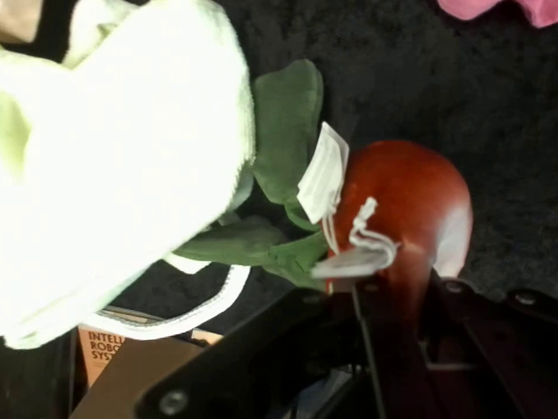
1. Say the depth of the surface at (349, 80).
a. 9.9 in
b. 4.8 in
a.
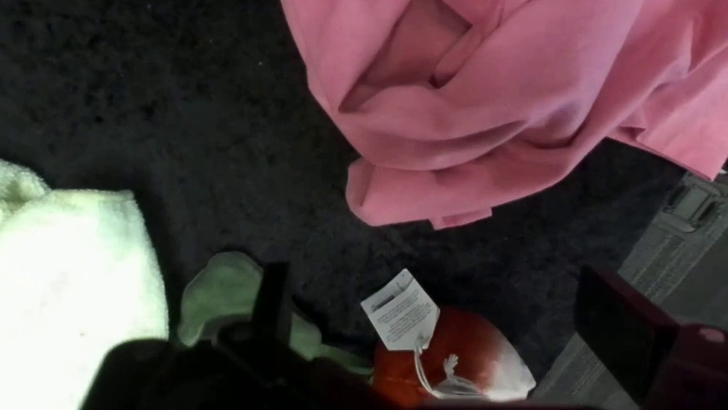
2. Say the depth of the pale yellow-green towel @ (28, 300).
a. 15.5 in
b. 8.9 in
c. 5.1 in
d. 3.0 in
b.
